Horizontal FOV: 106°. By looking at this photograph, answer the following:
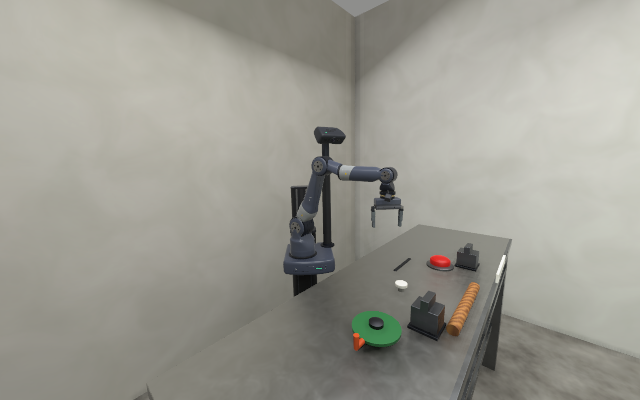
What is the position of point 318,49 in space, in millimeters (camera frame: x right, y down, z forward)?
(-15, -1473, 2360)

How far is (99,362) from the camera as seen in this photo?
134.2 centimetres

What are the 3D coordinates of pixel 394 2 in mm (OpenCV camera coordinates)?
(749, -1984, 2422)

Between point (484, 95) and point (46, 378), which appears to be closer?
point (46, 378)

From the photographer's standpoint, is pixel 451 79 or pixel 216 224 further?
pixel 451 79

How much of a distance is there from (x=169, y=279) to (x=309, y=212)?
106.7cm

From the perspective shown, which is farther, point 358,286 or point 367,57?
point 367,57

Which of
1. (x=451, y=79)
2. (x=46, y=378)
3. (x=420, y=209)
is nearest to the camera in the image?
(x=46, y=378)

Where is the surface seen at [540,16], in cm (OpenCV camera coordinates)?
(160.8, -133.8, 175.8)

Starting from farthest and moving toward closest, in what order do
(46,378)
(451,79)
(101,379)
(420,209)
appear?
(420,209) > (451,79) > (101,379) > (46,378)

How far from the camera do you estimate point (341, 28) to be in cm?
258.2

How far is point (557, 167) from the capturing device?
181.1 centimetres

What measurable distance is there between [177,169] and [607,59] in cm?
289.2

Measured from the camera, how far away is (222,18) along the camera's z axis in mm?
1659

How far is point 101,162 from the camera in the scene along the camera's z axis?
4.169ft

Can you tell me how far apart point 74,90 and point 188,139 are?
0.54m

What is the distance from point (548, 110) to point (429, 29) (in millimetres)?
1233

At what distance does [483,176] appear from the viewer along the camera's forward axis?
2.13 m

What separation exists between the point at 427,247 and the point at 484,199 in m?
1.15

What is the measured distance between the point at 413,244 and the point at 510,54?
1.75m

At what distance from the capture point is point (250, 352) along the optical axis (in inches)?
26.60

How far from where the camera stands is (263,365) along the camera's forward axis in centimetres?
63.2

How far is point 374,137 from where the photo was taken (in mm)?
2781
